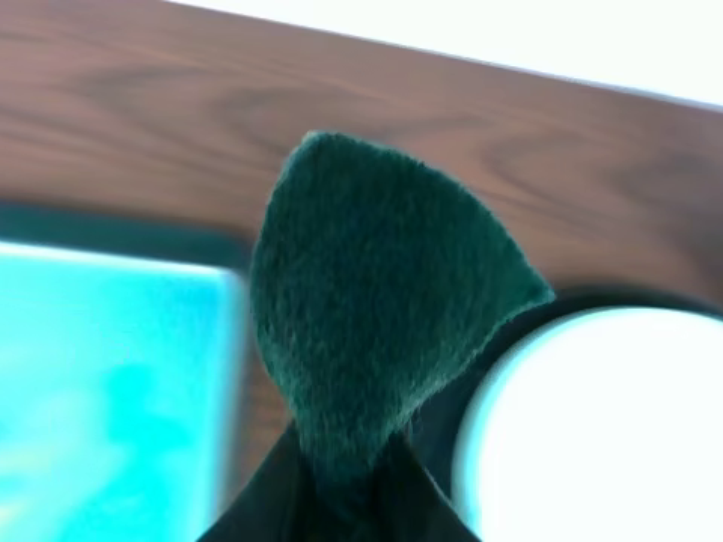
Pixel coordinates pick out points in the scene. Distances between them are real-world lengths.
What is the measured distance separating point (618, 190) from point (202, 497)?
1.174ft

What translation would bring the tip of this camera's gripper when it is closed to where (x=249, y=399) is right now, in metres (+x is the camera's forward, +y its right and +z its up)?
(0.167, -0.056, -0.036)

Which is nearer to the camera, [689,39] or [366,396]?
[366,396]

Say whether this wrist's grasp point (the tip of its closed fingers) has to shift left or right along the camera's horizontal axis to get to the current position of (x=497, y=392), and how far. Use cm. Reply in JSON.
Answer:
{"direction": "right", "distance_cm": 8.5}

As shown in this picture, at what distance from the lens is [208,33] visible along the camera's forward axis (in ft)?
1.20

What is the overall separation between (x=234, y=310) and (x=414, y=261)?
214 millimetres

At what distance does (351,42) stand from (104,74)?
0.19 metres

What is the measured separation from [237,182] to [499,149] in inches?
7.80

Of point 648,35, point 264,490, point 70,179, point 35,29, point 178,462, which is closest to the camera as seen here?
point 264,490

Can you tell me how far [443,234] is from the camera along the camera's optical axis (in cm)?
8.4

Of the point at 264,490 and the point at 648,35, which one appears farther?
the point at 648,35

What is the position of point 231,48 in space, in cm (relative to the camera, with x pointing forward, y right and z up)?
(36.3, -9.8, 16.7)

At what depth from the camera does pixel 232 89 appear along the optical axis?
0.35m

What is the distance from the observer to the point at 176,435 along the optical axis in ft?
0.81

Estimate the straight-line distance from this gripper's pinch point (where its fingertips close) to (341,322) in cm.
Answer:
3.1

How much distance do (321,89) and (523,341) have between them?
0.23 m

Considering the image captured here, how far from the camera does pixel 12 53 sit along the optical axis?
0.32 metres

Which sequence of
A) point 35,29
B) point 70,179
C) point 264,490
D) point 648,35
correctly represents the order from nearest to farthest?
point 264,490
point 70,179
point 35,29
point 648,35

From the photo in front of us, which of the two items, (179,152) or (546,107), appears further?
(546,107)

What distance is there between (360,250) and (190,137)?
0.28m

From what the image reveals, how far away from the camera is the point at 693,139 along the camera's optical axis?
0.42 m

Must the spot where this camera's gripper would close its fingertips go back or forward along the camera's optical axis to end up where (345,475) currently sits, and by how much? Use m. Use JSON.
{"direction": "back", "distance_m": 0.021}

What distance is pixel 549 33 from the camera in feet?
1.26

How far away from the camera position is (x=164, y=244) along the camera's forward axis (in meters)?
0.28

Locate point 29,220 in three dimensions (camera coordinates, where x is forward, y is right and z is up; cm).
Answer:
(27.6, -19.4, 3.0)

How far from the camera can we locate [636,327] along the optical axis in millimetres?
317

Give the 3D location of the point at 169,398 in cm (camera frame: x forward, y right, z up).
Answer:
(25.4, -10.2, -6.7)
